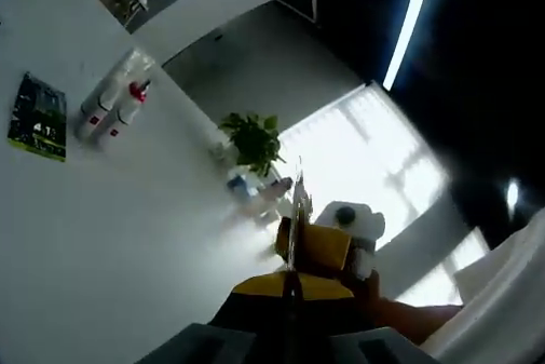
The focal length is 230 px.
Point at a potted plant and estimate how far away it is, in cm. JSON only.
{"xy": [251, 133], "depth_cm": 114.2}
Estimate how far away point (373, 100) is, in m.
2.72
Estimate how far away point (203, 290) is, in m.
0.39
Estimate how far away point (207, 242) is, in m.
0.55
